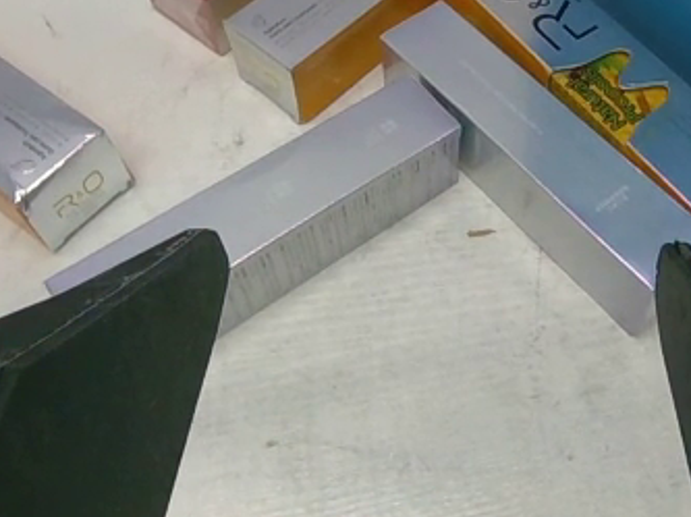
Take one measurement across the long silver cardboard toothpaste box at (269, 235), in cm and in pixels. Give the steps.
True size ≈ 5.3 cm
Edges: (234, 174), (297, 284)
Size in pixels = √((297 − 234)² + (284 − 174)²) = 127 px
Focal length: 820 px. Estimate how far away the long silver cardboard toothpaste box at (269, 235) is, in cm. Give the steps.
Distance from the camera = focal length × true size ÷ size in pixels = 820 × 5.3 ÷ 127 = 34.2 cm
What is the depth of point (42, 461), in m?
0.088
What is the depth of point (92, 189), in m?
0.351
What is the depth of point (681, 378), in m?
0.131
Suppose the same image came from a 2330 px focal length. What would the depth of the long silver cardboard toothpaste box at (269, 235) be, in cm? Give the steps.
Distance from the camera = focal length × true size ÷ size in pixels = 2330 × 5.3 ÷ 127 = 97.2 cm
